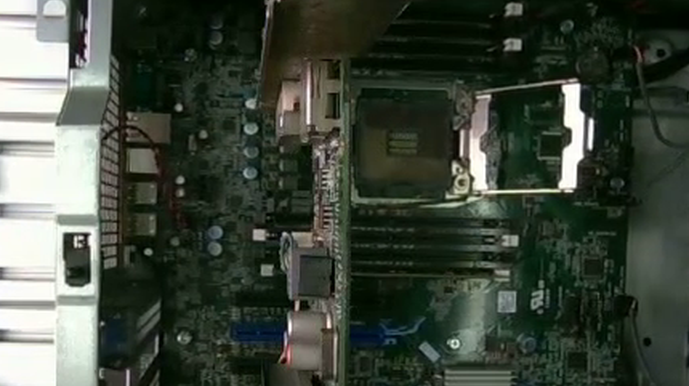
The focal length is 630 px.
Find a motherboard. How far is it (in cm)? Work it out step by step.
Pixel: (479, 321)
Edge pixels: (141, 250), (624, 250)
Size in the image = 624 - 141 = 483 px
Physical size ~ 29.5 cm
Depth = focal length * physical size / size in the image = 630 * 29.5 / 483 = 38.5 cm
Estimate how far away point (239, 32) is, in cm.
37.6
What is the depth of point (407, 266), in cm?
38.2
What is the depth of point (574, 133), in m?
0.335
